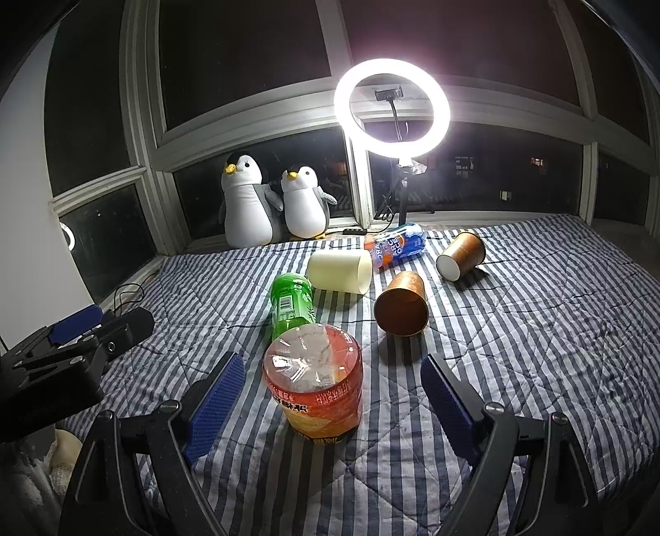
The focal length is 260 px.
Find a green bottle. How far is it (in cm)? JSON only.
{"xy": [292, 295], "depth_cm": 36.2}
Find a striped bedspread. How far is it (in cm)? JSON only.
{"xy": [521, 309], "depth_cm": 32.5}
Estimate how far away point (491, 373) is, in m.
0.249
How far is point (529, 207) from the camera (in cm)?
66.8
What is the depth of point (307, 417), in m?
0.188
